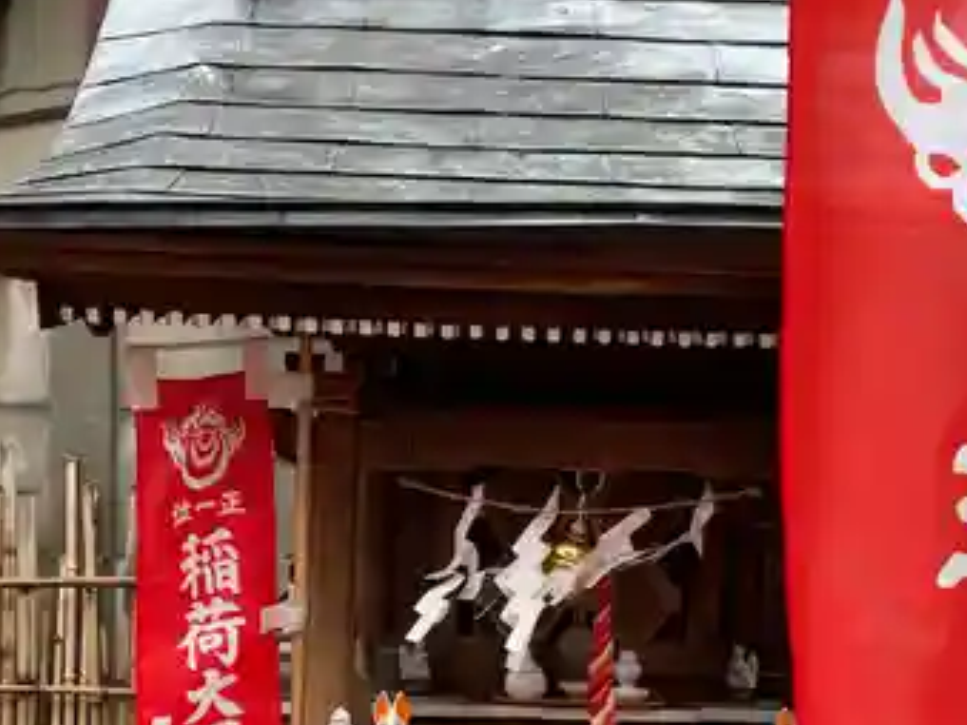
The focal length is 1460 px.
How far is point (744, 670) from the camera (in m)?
4.676
